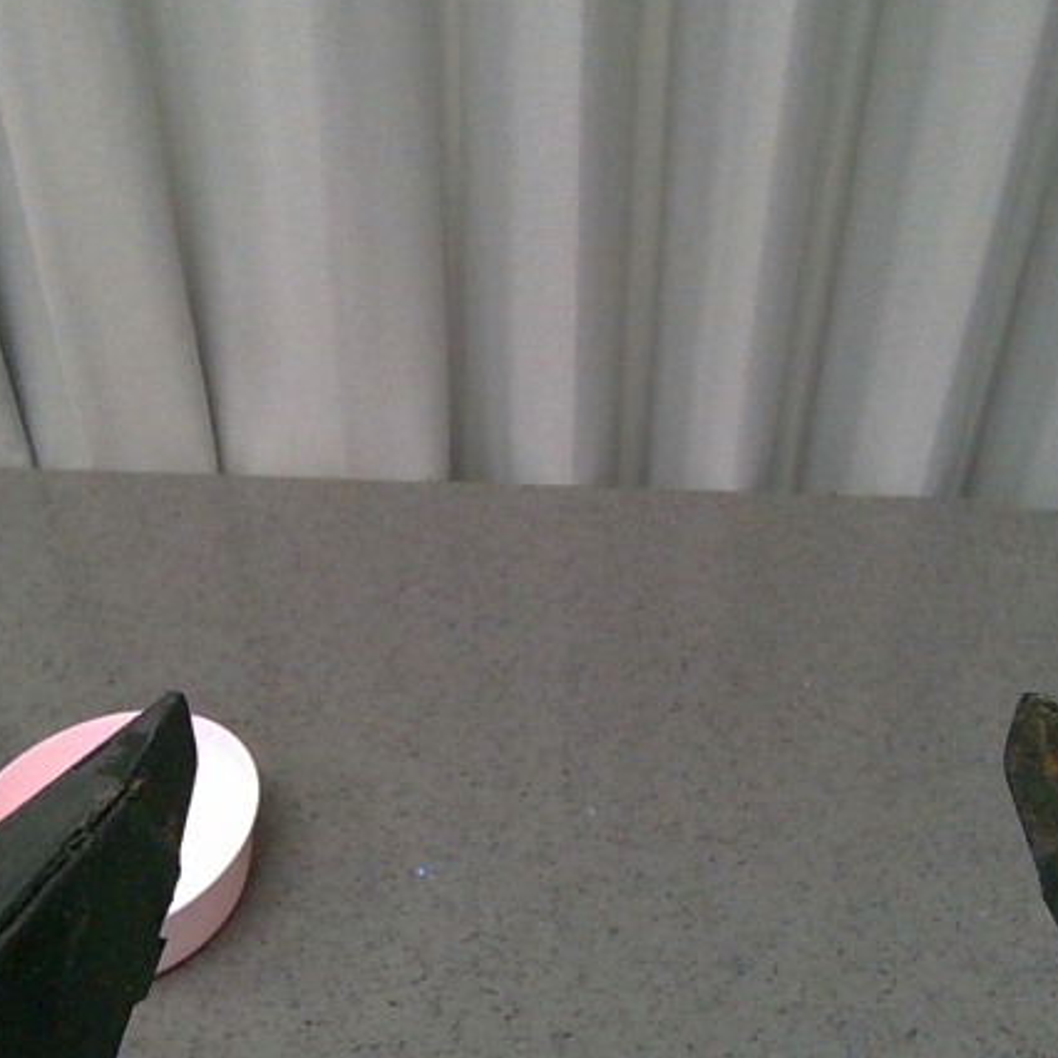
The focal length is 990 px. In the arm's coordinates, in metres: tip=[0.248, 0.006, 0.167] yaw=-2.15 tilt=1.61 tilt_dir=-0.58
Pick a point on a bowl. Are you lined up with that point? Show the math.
Bowl: pixel (229, 820)
Where the gripper would land if lowered vertically: below the picture
Error right in the picture ≈ -0.134 m
Error up in the picture ≈ 0.234 m
Picture right, in the arm's axes = (cos(yaw), sin(yaw)) = (cos(-2.15), sin(-2.15)) = (-0.547, -0.837)
Picture up, in the arm's axes = (-sin(yaw), cos(yaw)) = (0.837, -0.547)
Move = error right × picture right + error up × picture up = -0.134 × (-0.547, -0.837) + 0.234 × (0.837, -0.547) = (0.269, -0.016) m
Goal = tip + move = (0.248, 0.006) + (0.269, -0.016) = (0.517, -0.010) m
Length of the move = √(0.269² + (-0.016)²) = 0.269 m
Lined up (within 0.02 m)? 0.269 ≥ 0.02, so no
